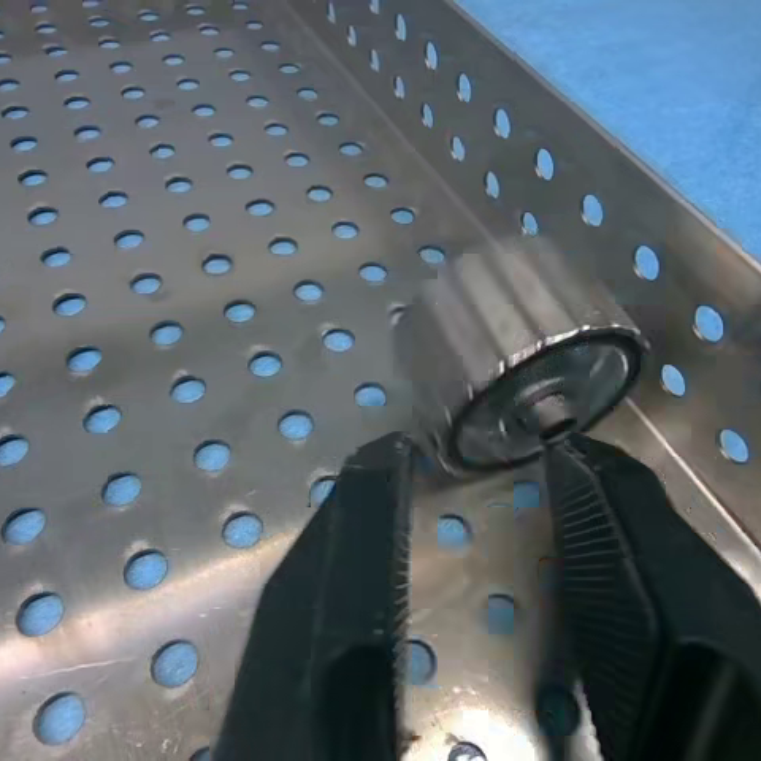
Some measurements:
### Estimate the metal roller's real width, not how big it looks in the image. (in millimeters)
about 35 mm

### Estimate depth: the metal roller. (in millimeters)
about 87 mm

